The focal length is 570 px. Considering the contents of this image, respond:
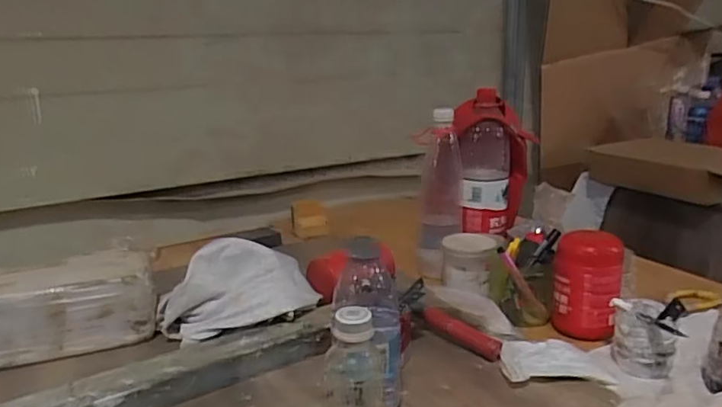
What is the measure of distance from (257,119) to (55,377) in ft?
2.61

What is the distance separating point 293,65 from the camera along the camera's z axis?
1328mm

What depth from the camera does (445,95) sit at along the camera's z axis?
1669 mm

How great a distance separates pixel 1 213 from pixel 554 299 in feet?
3.23

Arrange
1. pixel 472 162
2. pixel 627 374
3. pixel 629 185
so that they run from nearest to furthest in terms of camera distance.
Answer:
pixel 627 374 < pixel 472 162 < pixel 629 185

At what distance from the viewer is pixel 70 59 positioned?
1093 millimetres

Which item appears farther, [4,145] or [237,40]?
[237,40]

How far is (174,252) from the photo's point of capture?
1112 mm

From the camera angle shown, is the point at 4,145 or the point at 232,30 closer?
the point at 4,145

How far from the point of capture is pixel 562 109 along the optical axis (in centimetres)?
177.6

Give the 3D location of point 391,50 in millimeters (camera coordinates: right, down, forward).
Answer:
(77, -386, 1442)

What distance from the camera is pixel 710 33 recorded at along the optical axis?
6.796 ft

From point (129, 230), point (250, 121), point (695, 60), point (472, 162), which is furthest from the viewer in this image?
point (695, 60)

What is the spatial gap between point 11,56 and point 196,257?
0.63 m

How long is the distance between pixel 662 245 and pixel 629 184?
0.20m

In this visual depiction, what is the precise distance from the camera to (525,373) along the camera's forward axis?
2.115 ft

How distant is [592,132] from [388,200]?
84.2 cm

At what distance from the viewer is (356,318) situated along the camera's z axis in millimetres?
457

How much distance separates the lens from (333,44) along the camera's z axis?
4.426 feet

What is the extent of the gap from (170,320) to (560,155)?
1406mm

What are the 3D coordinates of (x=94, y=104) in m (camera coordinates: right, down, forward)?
(-0.529, -0.197, 1.118)

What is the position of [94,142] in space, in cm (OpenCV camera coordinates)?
(-54.2, -12.3, 114.0)

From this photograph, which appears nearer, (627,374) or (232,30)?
(627,374)
